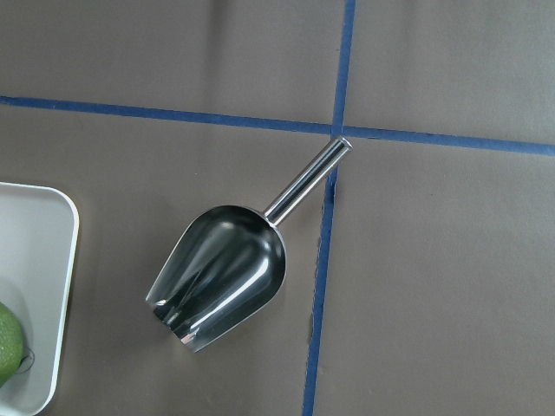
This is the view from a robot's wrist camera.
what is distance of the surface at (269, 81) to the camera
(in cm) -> approx. 40.1 centimeters
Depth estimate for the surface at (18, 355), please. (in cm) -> approx. 37.0 centimeters
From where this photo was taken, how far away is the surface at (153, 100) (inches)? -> approx. 16.0 inches
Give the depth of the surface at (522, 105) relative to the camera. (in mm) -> approx. 385 millimeters
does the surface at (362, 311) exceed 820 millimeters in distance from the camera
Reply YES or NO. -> NO
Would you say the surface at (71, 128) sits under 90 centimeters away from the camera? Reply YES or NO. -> YES
